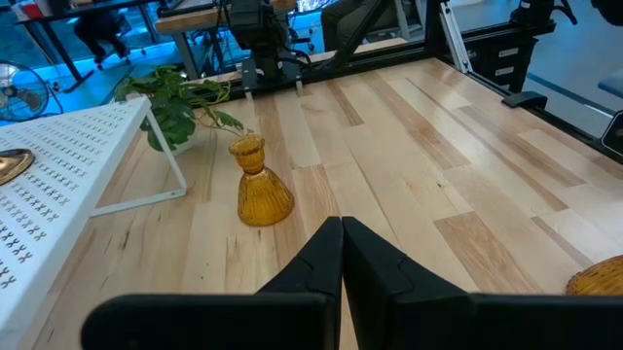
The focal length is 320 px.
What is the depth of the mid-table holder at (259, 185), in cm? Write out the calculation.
True span: about 10.5 cm
Edges: (233, 142), (275, 223)
Span in the image = sqrt((275 - 233)^2 + (223 - 142)^2) = 91 px
Distance = focal length * true span / span in the image = 320 * 10.5 / 91 = 36.9 cm
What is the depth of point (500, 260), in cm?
29.0
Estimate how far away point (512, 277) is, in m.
0.275
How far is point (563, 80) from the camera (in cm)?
222.3
